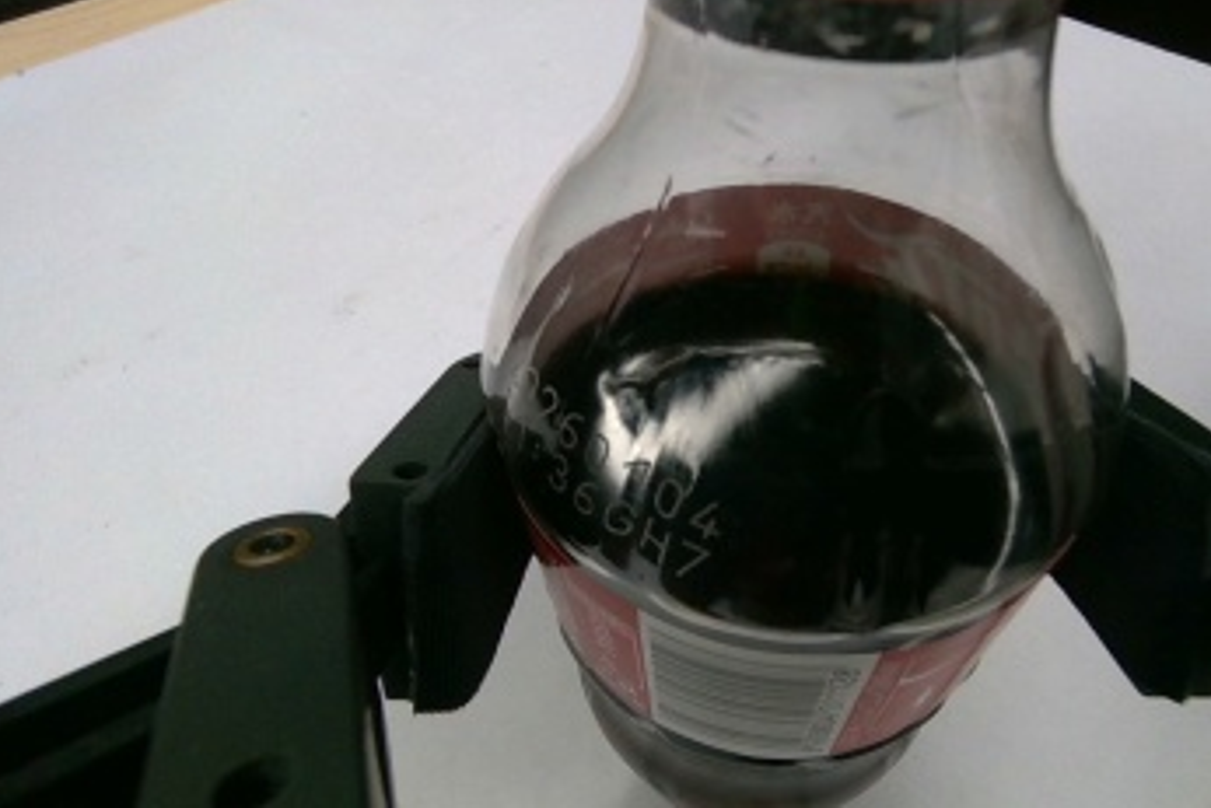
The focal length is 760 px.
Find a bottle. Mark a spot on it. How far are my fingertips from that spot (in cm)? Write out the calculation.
Where the fingertips would meet: at (790, 431), depth ≈ 11.2 cm
Bottle: at (806, 379), depth ≈ 6.7 cm
Forward = object depth − fingertip depth = 6.7 − 11.2 = -4.5 cm
Right of the fingertips ≈ -0.3 cm
Down from the fingertips ≈ -0.7 cm
Straight-line distance = √(forward² + right² + down²) = √((-4.5)² + (-0.3)² + (-0.7)²) = 4.6 cm
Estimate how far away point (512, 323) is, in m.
0.081
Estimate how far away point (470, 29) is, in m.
0.359
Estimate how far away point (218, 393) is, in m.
0.221
